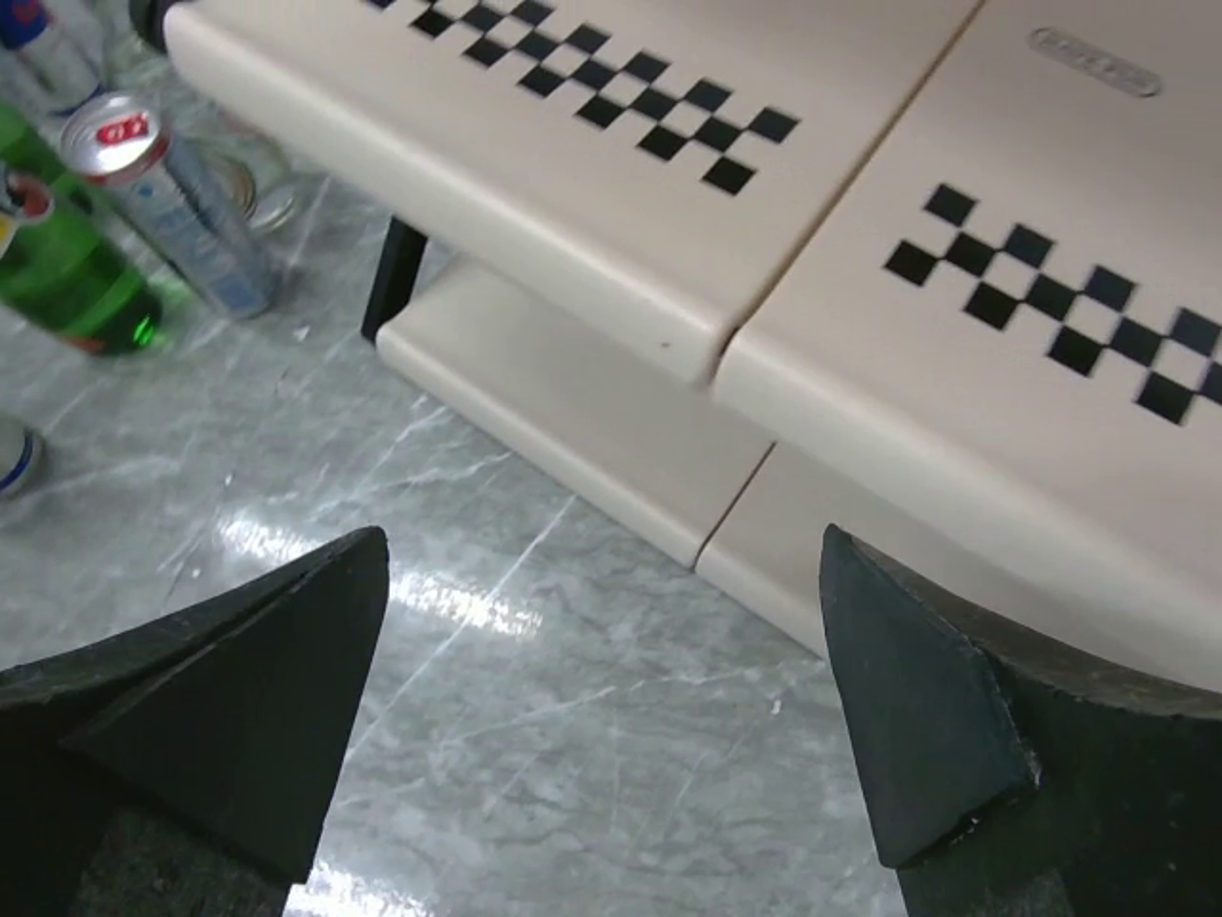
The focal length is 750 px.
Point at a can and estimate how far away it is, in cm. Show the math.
Location: (117, 144)
Edge pixels: (146, 236), (208, 171)
Size in pixels = √((208 - 146)² + (236 - 171)²) = 90 px
True size ≈ 4.8 cm
Depth = focal length · true size / size in pixels = 750 · 4.8 / 90 = 40.0 cm
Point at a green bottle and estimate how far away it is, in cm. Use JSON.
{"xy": [65, 276], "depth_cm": 41.6}
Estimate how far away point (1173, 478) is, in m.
0.183
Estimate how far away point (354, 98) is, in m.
0.242
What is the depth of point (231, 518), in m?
0.434
